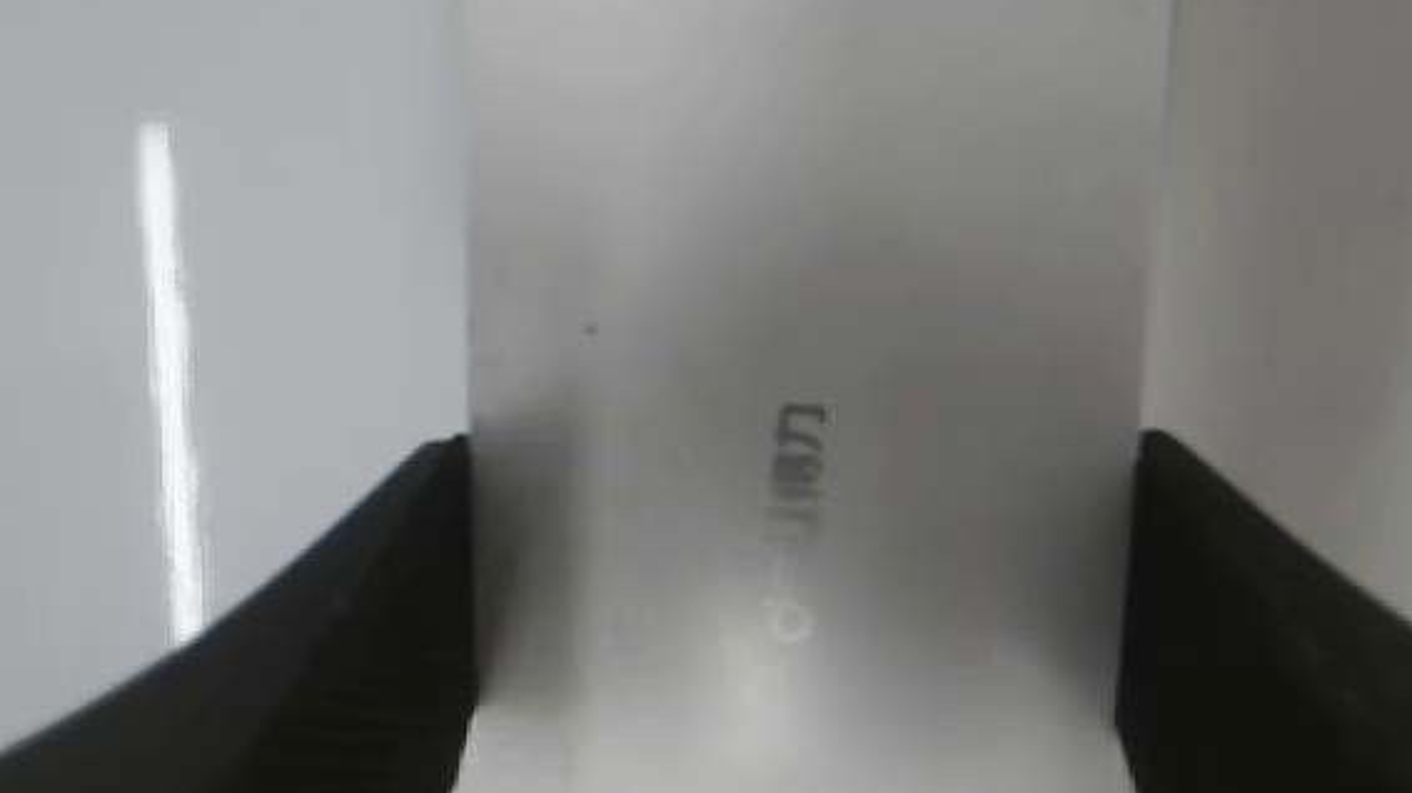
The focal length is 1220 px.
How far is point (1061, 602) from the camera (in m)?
0.116
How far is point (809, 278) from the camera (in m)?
0.112
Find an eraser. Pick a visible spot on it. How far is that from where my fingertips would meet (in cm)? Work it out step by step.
Where the fingertips would meet: pixel (792, 518), depth ≈ 12.1 cm
Eraser: pixel (814, 335), depth ≈ 11.3 cm
Ahead = object depth - fingertip depth = 11.3 - 12.1 = -0.8 cm
Right of the fingertips ≈ 0.2 cm
Down from the fingertips ≈ -1.9 cm
Straight-line distance = √(ahead² + right² + down²) = √((-0.8)² + 0.2² + (-1.9)²) = 2.1 cm
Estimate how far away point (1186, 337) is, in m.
0.184
